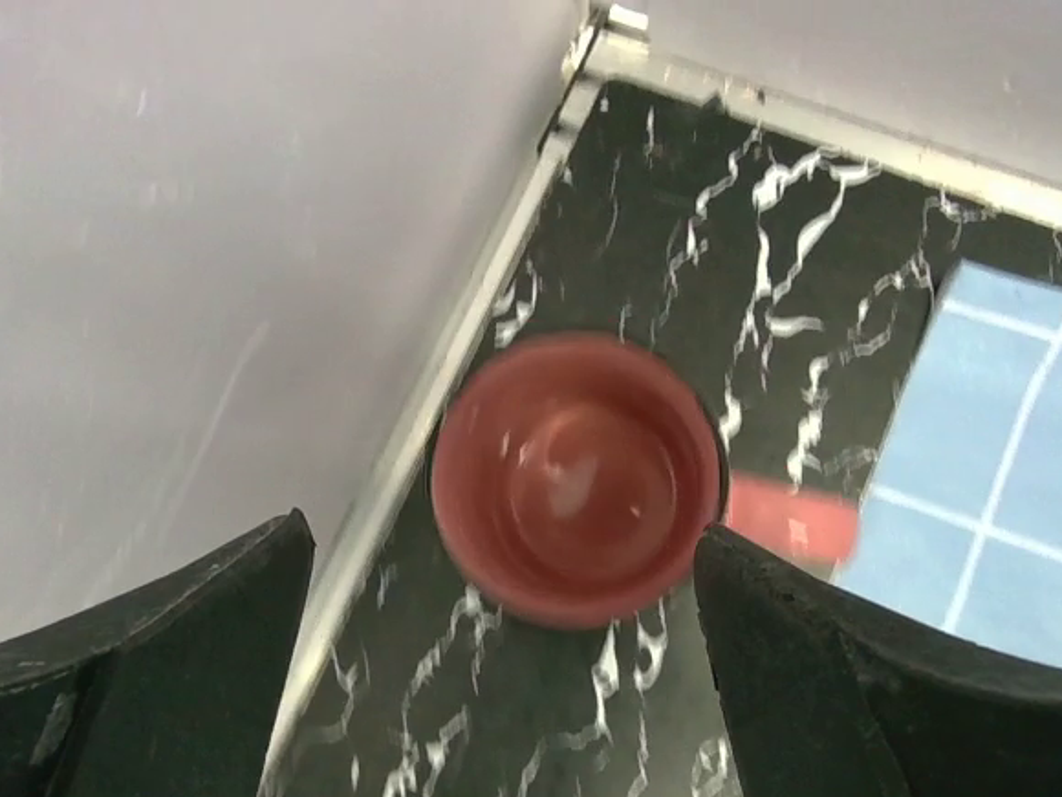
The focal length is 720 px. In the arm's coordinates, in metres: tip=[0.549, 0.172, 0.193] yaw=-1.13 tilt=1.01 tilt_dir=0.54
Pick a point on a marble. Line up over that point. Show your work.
Marble: pixel (476, 742)
Going straight down, the gripper lands at: (565, 540)
Gap right in the image: about -0.040 m
Gap up in the image: about -0.089 m
Image right, in the arm's axes = (cos(yaw), sin(yaw)) = (cos(-1.13), sin(-1.13)) = (0.427, -0.904)
Image up, in the arm's axes = (-sin(yaw), cos(yaw)) = (0.904, 0.427)
Move = gap right * image right + gap up * image up = -0.040 * (0.427, -0.904) + (-0.089) * (0.904, 0.427) = (-0.098, -0.002) m
New position = tip + move = (0.549, 0.172) + (-0.098, -0.002) = (0.451, 0.170) m
Length of the move = sqrt((-0.098)^2 + (-0.002)^2) = 0.098 m
Lined up before the move (within 0.02 m)? 0.098 >= 0.02, so no
